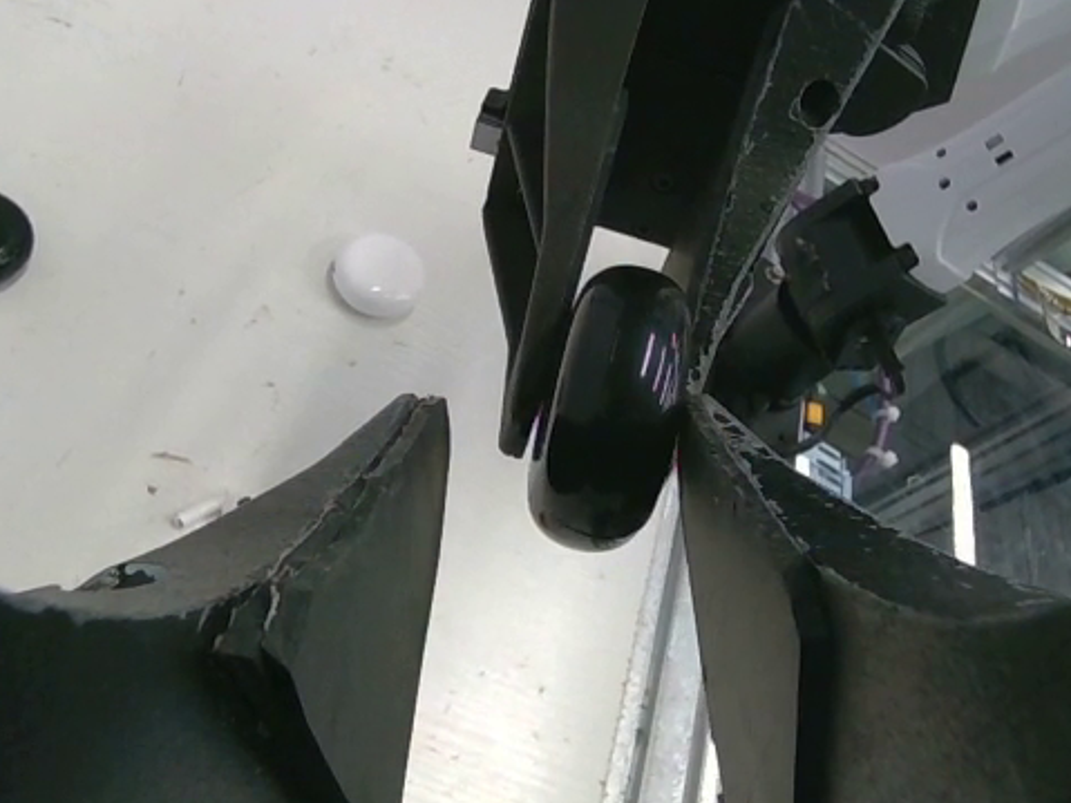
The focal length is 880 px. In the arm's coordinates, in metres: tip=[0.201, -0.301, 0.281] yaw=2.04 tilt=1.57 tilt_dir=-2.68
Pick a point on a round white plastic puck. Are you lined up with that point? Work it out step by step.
Round white plastic puck: pixel (374, 269)
Where the gripper would land if it went straight down: (558, 412)
Offset right in the picture ≈ 0.004 m
Offset up in the picture ≈ 0.231 m
Picture right, in the arm's axes = (cos(yaw), sin(yaw)) = (cos(2.04), sin(2.04)) = (-0.452, 0.892)
Picture up, in the arm's axes = (-sin(yaw), cos(yaw)) = (-0.892, -0.452)
Move = offset right × picture right + offset up × picture up = 0.004 × (-0.452, 0.892) + 0.231 × (-0.892, -0.452) = (-0.208, -0.101) m
Target = tip + move = (0.201, -0.301) + (-0.208, -0.101) = (-0.007, -0.402) m
Length of the move = √((-0.208)² + (-0.101)²) = 0.231 m
Lined up (within 0.02 m)? 0.231 ≥ 0.02, so no
